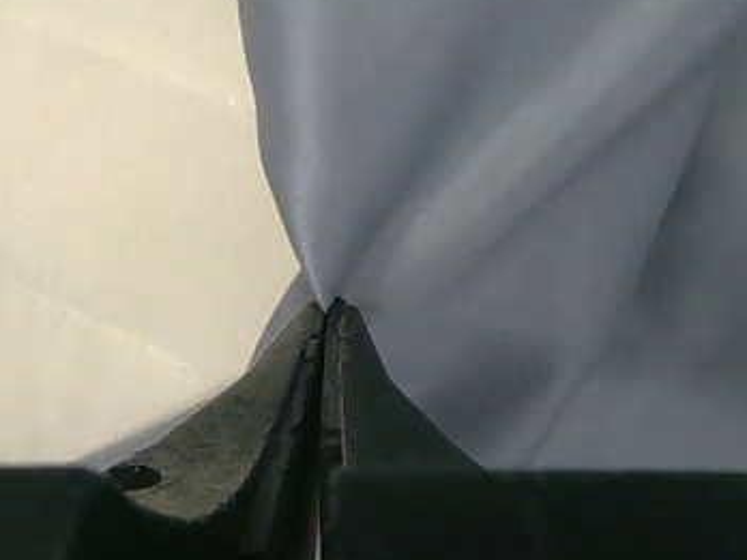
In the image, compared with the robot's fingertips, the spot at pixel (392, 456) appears lower.
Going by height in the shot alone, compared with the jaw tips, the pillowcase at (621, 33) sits higher.
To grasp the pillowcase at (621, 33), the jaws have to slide right.
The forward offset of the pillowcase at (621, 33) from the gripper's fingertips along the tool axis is 7 centimeters.
